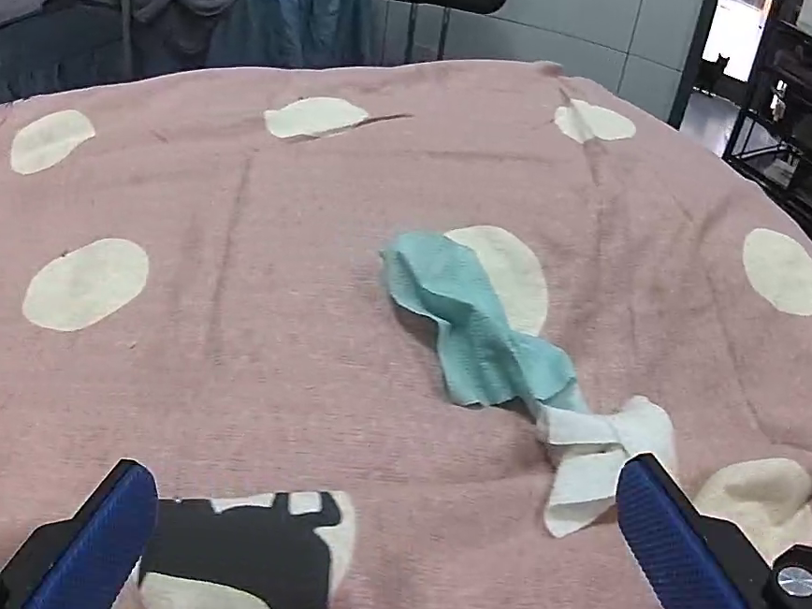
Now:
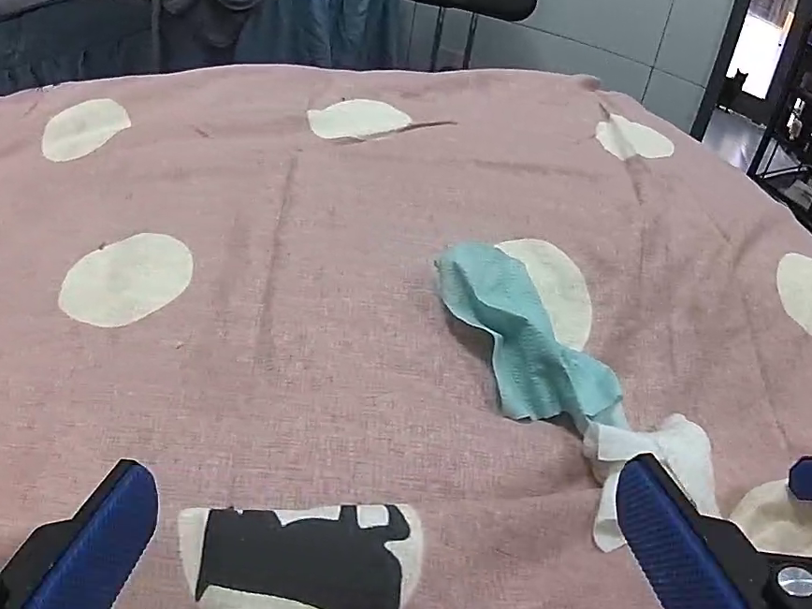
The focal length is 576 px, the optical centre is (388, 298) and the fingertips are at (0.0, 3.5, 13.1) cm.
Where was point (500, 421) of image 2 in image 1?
[448, 408]
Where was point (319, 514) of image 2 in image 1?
[253, 502]
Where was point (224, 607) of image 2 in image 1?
[162, 593]
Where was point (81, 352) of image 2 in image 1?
[43, 355]
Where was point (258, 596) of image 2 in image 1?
[194, 582]
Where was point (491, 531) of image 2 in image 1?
[429, 517]
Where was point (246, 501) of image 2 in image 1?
[190, 492]
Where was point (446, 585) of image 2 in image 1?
[379, 570]
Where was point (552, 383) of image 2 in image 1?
[502, 368]
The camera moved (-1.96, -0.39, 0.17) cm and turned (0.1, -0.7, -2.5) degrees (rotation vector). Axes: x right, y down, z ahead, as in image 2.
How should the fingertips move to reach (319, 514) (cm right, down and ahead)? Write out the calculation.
Match in image 1: (253, 502)
Lens distortion: too large to triangulate
Depth ≈ 15.2 cm
Right of the camera ≈ -1.9 cm
Down from the camera ≈ 6.0 cm
From the fingertips = (right, down, depth) - fingertips = (-1.9, 6.0, 15.2) - (0.0, 3.5, 13.1) = (-1.9, 2.5, 2.1) cm
Would the fingertips close on that exact spot? no
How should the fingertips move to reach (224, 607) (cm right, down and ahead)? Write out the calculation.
Match in image 1: (162, 593)
Lens distortion: too large to triangulate
Depth ≈ 13.2 cm
Right of the camera ≈ -4.3 cm
Down from the camera ≈ 8.2 cm
From the fingertips = (right, down, depth) - fingertips = (-4.3, 8.2, 13.2) - (0.0, 3.5, 13.1) = (-4.3, 4.7, 0.1) cm
Would the fingertips close on that exact spot? no
